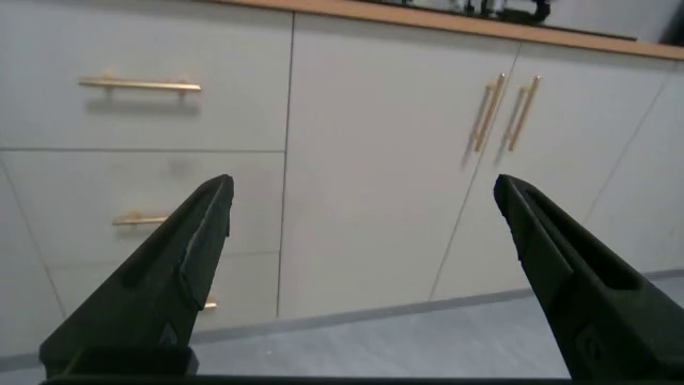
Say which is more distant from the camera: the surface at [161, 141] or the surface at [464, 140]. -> surface at [464, 140]
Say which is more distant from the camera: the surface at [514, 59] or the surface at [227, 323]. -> surface at [227, 323]
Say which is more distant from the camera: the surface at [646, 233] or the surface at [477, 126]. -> surface at [646, 233]
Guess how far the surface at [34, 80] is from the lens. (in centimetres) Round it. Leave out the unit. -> 45
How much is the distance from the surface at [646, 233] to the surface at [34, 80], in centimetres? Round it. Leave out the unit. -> 167
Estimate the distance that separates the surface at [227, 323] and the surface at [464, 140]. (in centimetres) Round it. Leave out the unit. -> 67
